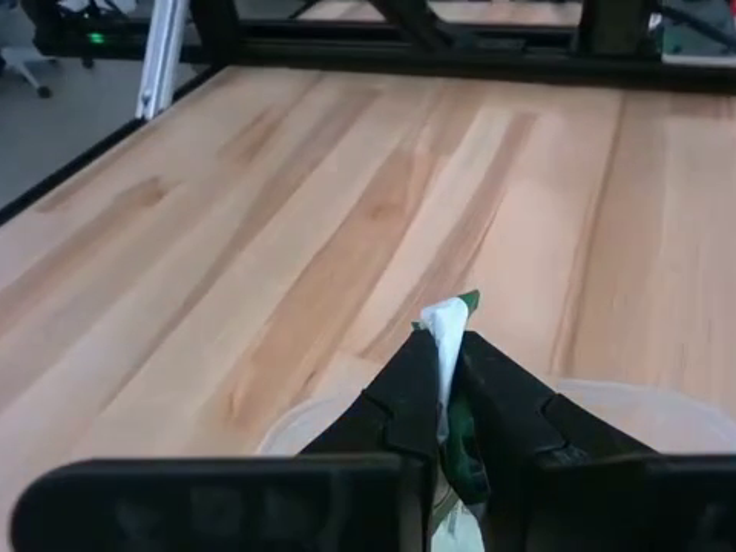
depth order the spot at pixel (186, 387) vs the spot at pixel (634, 512) - farther: the spot at pixel (186, 387)
the spot at pixel (483, 59) distance to camera: 0.386 metres
the spot at pixel (347, 218) depth: 0.299 metres
depth to the spot at pixel (149, 342): 0.255 metres
camera-to-spot at pixel (293, 49) distance: 0.467 metres
